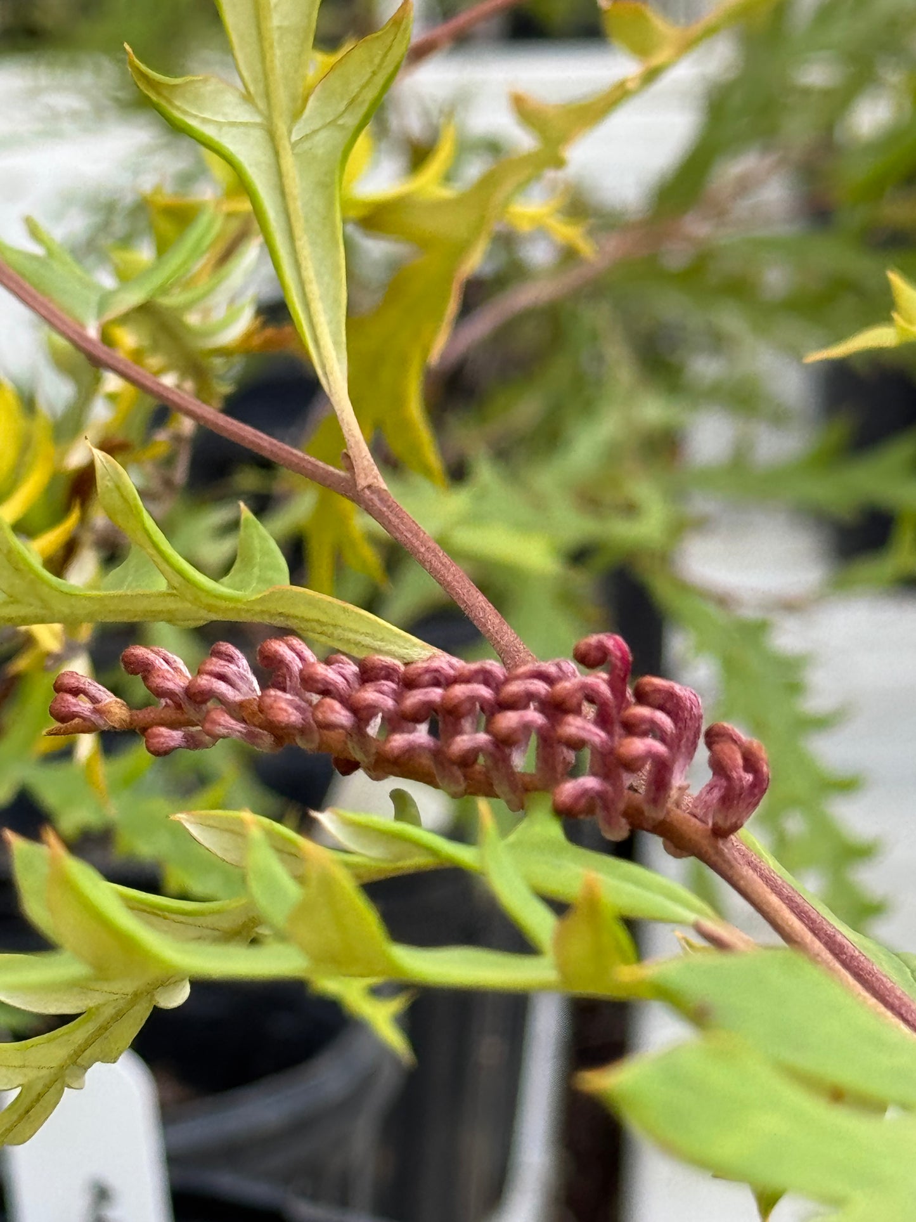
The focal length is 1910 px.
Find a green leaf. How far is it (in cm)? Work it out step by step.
Position in the image: (783, 736)
Opposite edges: (653, 567), (866, 919)
Span in the image = √((866 - 653)² + (919 - 567)²) = 411 px
Actual span ≈ 4.7 cm
Distance from the camera = focal length · actual span / span in the image = 1910 · 4.7 / 411 = 21.8 cm
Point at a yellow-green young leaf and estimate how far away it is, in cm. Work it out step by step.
Position in the image: (409, 347)
Opposite edges: (317, 585), (512, 156)
Span in the image = √((512 - 317)² + (585 - 156)²) = 471 px
Actual span ≈ 3.9 cm
Distance from the camera = focal length · actual span / span in the image = 1910 · 3.9 / 471 = 15.8 cm
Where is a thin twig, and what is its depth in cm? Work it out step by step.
Position in the image: (610, 257)
Opposite edges: (436, 367), (783, 162)
Span in the image = √((783 - 436)² + (367 - 162)²) = 403 px
Actual span ≈ 5.3 cm
Distance from the camera = focal length · actual span / span in the image = 1910 · 5.3 / 403 = 25.1 cm
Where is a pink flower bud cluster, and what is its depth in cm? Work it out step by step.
Position in the image: (452, 722)
Opposite edges: (56, 683), (765, 761)
Span in the image = √((765 - 56)² + (761 - 683)²) = 713 px
Actual span ≈ 4.5 cm
Distance from the camera = focal length · actual span / span in the image = 1910 · 4.5 / 713 = 12.1 cm
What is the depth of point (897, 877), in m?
0.32
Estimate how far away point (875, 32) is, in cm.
26.2
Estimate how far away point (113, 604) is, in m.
0.13
